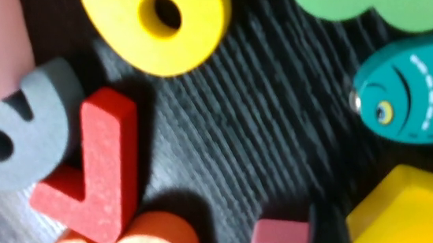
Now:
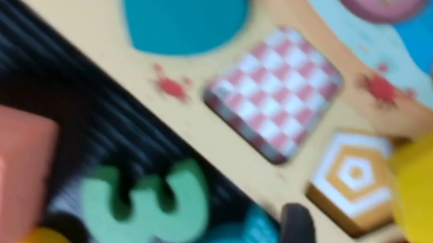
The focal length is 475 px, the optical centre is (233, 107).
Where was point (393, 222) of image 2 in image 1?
out of view
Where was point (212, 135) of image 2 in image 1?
out of view
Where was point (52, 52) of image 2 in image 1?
out of view
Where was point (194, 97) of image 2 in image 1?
out of view
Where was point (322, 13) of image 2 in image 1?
out of view
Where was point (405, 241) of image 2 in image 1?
out of view
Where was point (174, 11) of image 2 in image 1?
out of view
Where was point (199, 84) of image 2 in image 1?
out of view
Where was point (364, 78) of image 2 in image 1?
out of view
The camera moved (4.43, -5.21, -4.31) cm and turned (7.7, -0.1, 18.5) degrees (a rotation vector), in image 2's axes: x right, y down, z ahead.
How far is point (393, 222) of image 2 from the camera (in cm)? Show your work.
Match in image 1: out of view, so can't triangulate
Depth by eye ≈ 13.8 cm
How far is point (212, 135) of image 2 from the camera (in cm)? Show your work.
Match in image 1: out of view, so can't triangulate
Depth by eye ≈ 13.2 cm
